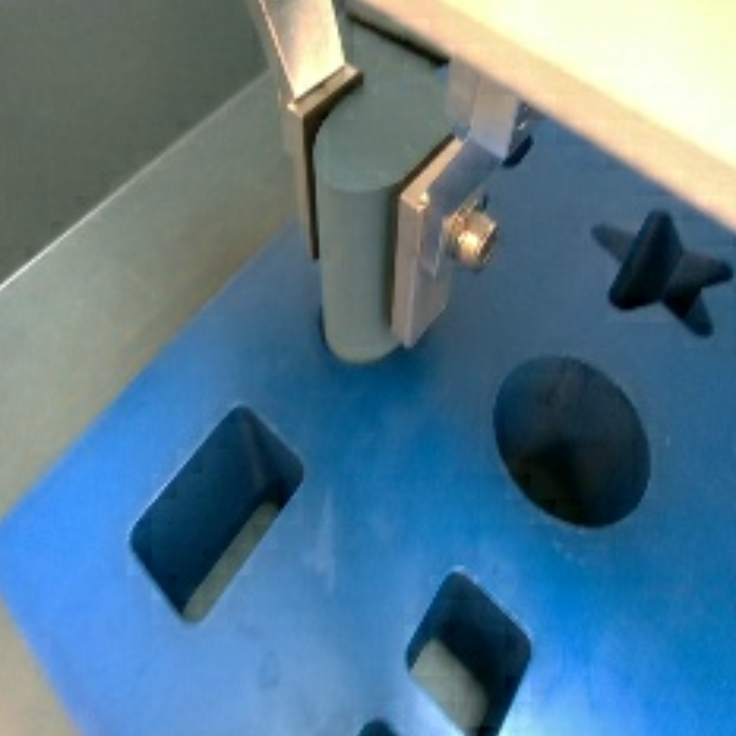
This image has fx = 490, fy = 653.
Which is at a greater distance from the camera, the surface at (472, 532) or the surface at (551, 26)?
surface at (472, 532)
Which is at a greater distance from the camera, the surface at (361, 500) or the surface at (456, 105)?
surface at (361, 500)
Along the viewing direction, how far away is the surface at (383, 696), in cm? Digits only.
10.9
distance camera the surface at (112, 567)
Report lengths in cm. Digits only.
12.1
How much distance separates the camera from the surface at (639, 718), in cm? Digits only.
10.8
